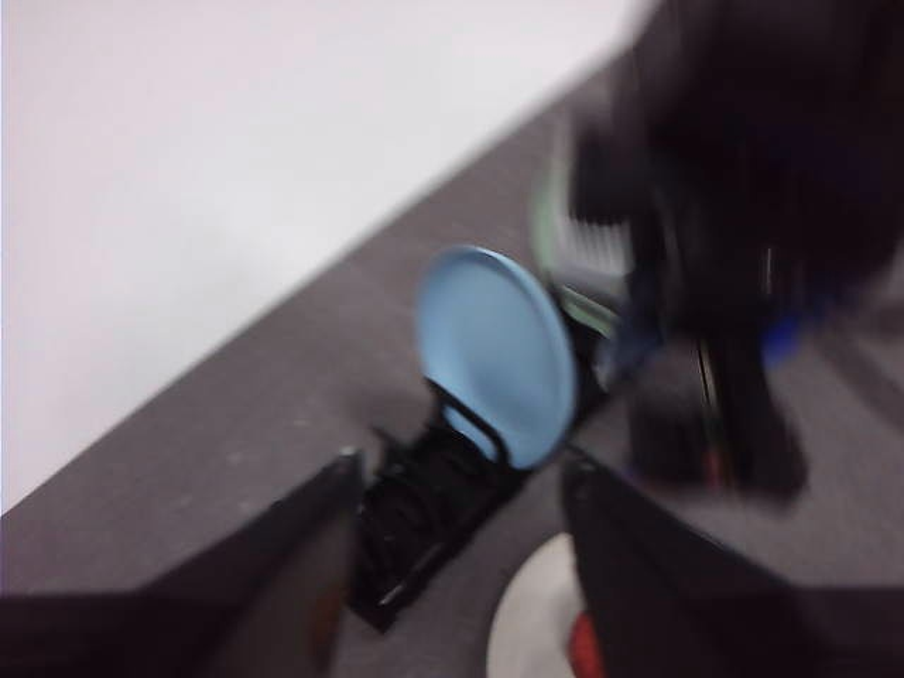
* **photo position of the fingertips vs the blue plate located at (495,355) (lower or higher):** Lower
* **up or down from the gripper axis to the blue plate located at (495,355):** Down
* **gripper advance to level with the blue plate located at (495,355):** 41.2 centimetres
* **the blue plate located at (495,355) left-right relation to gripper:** Right
